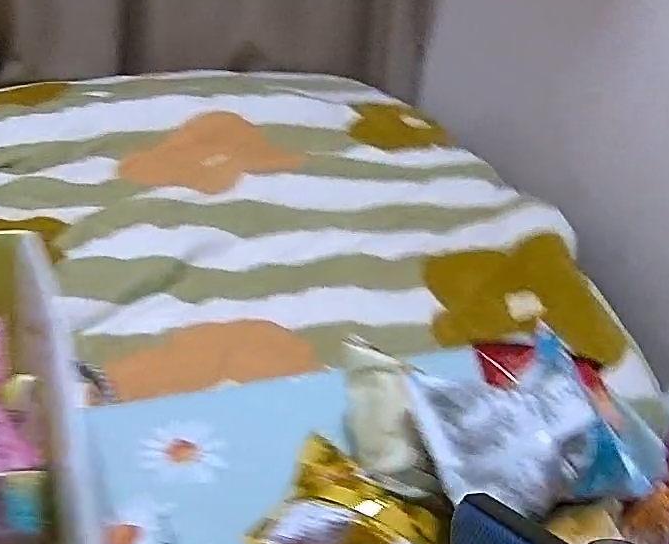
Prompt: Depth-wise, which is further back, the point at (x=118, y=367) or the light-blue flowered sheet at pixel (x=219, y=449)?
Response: the point at (x=118, y=367)

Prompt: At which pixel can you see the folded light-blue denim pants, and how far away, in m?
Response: This photo doesn't show any folded light-blue denim pants.

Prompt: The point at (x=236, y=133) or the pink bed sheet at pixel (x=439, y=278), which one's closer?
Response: This photo doesn't show any pink bed sheet.

